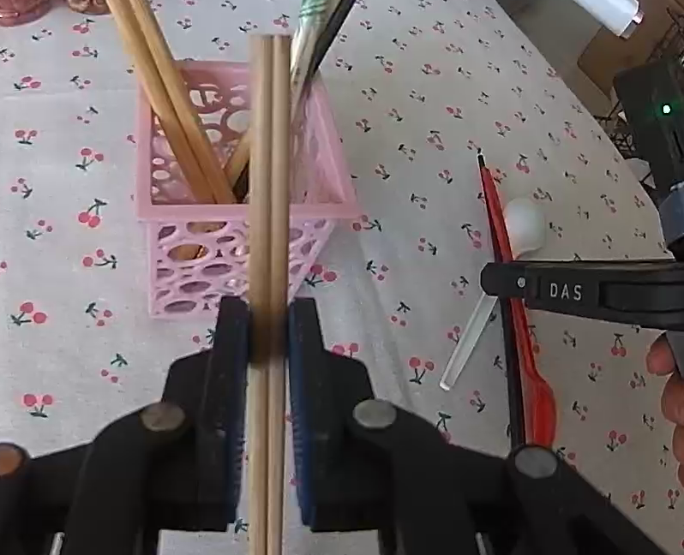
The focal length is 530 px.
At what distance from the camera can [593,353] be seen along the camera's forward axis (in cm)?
31.8

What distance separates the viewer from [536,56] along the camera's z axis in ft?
1.513

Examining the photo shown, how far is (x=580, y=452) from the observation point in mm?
281

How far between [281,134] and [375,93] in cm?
27.6

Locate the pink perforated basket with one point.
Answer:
(242, 191)

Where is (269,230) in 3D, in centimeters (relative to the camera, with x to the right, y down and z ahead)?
(-1.5, -1.0, 10.9)

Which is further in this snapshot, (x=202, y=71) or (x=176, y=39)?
(x=176, y=39)

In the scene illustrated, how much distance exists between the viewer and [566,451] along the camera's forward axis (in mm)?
280

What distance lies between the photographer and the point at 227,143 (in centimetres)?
23.1

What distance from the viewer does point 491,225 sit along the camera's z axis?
333 millimetres

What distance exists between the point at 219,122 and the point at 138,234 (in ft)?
0.258

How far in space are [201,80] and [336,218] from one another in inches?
3.26

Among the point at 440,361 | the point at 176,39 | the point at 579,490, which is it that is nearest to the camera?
the point at 579,490

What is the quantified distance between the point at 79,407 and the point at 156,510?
0.174m

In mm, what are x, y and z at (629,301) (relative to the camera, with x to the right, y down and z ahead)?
(106, 13, 174)

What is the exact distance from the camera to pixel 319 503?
0.071 metres

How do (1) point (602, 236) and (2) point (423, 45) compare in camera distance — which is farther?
(2) point (423, 45)

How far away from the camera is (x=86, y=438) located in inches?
8.15
